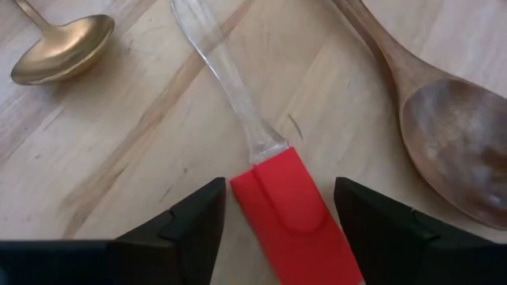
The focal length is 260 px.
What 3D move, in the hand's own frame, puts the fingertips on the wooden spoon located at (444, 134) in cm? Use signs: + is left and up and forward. -6.8, 2.2, 0.5
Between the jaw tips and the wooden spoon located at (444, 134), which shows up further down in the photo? the jaw tips
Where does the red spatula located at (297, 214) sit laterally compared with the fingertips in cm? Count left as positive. -0.5
